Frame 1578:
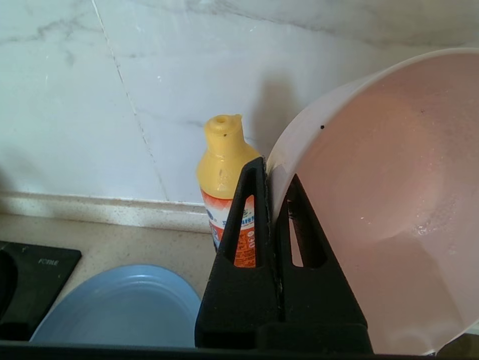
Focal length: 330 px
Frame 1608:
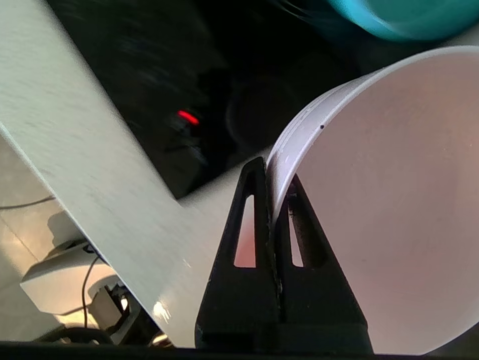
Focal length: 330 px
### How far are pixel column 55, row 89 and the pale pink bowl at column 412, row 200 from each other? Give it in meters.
0.318

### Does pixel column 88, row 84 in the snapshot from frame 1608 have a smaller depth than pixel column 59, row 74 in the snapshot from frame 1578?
Yes

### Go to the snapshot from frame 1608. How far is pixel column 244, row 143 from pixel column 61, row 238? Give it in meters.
1.128

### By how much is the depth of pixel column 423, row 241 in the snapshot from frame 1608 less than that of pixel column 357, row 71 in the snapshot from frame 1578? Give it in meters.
0.126

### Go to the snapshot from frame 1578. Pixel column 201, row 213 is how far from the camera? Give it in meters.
0.468

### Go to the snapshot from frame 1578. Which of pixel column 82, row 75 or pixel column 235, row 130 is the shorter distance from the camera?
pixel column 235, row 130

